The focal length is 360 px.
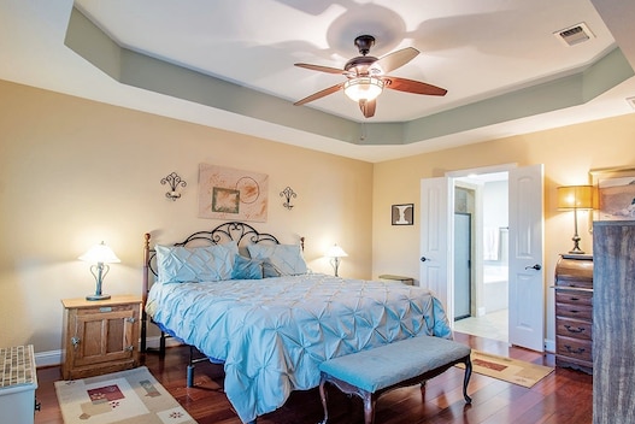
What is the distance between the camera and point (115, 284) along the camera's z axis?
12.3ft

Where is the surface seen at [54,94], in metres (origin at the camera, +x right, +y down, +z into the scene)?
(-2.57, -1.14, 3.52)

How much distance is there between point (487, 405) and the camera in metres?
2.84

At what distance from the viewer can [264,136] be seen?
16.4 feet

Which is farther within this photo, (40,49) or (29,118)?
(29,118)

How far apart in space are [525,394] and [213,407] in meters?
2.56

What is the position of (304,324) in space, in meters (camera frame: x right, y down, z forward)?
(-0.09, 0.76, 2.42)

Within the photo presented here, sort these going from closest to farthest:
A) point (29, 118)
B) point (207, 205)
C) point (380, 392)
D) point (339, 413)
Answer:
1. point (380, 392)
2. point (339, 413)
3. point (29, 118)
4. point (207, 205)

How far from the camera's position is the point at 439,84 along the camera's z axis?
4.06m

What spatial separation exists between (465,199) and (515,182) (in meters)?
1.88

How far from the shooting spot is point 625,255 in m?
1.05

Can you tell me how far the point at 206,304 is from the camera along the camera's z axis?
2.83 meters

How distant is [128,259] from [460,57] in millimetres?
3897

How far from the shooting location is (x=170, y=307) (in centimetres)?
324

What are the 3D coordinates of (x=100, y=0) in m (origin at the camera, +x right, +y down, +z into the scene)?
(-1.56, -1.51, 2.63)

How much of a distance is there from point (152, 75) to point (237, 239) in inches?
84.9

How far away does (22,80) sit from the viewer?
328 centimetres

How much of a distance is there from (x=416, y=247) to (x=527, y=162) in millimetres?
1953

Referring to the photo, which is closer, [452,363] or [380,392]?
[380,392]

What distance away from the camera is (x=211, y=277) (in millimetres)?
3887

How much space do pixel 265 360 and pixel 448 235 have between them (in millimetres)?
3828

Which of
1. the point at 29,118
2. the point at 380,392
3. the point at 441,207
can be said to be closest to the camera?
the point at 380,392
